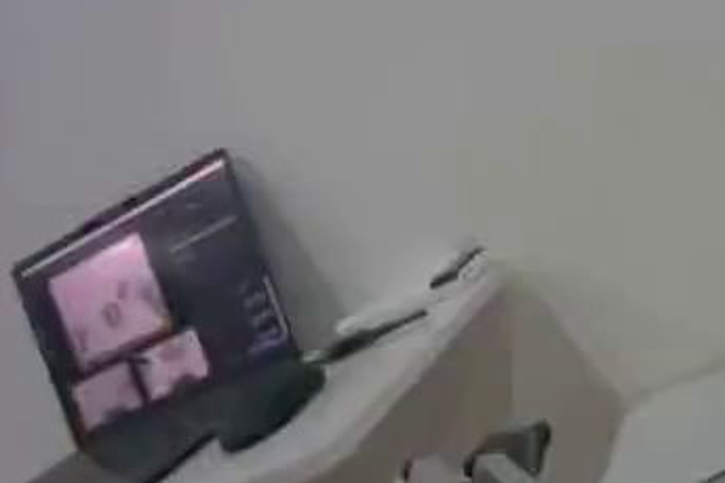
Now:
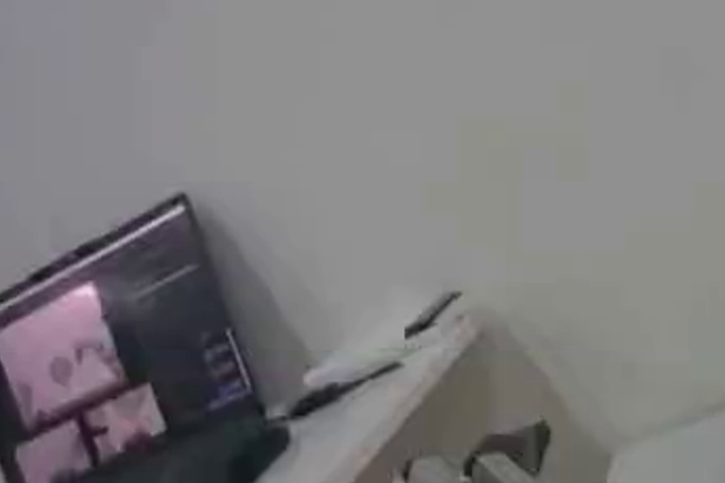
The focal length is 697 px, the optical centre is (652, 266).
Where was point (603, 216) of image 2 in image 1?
[622, 174]
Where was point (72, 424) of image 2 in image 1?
[124, 366]
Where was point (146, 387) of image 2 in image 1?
[190, 332]
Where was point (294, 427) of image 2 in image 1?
[328, 369]
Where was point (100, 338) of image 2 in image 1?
[147, 286]
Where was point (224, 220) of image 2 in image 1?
[261, 174]
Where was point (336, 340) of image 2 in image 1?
[367, 291]
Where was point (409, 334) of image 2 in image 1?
[435, 285]
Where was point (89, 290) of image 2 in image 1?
[135, 241]
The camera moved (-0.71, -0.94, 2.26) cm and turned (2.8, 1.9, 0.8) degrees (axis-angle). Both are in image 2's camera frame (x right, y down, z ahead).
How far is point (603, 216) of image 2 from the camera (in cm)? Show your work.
Same point in image 1: (622, 174)
Lens distortion: small
Corrected for the turn = (622, 174) rotated by (-2.8, -1.9, -0.8) degrees = (598, 209)
Disparity in y = 209 - 216 = -7 px, too small to triangulate
Estimated depth ≈ 69.7 cm
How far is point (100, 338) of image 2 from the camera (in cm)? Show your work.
Same point in image 1: (147, 286)
Lens distortion: too large to triangulate
Estimated depth ≈ 79.6 cm
